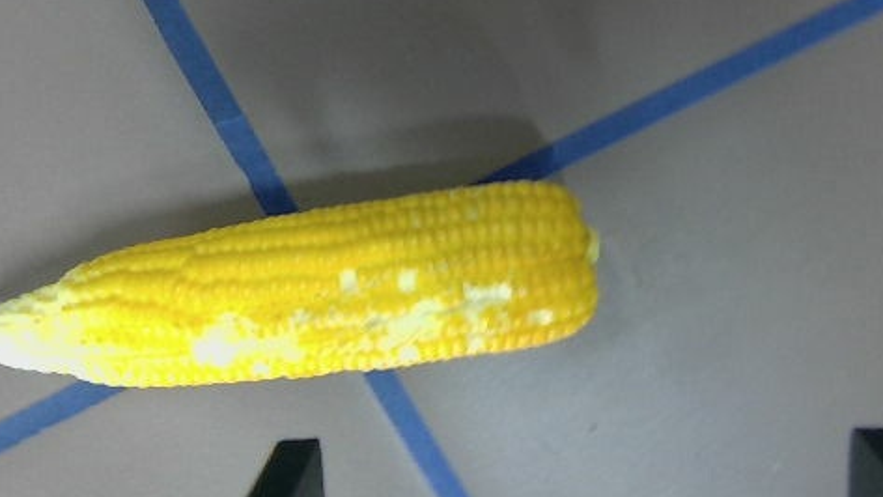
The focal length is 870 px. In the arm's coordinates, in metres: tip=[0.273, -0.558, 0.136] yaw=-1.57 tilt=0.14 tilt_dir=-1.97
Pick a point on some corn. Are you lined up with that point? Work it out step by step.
Corn: pixel (430, 277)
Going straight down, the gripper lands at: (518, 291)
Offset right in the image: about -0.025 m
Offset up in the image: about 0.005 m
Image right, in the arm's axes = (cos(yaw), sin(yaw)) = (cos(-1.57), sin(-1.57)) = (0.001, -1.000)
Image up, in the arm's axes = (-sin(yaw), cos(yaw)) = (1.000, 0.001)
Move = offset right * image right + offset up * image up = -0.025 * (0.001, -1.000) + 0.005 * (1.000, 0.001) = (0.005, 0.025) m
New position = tip + move = (0.273, -0.558) + (0.005, 0.025) = (0.278, -0.533) m
Length of the move = sqrt(0.005^2 + 0.025^2) = 0.025 m
Lined up (within 0.02 m)? 0.025 >= 0.02, so no
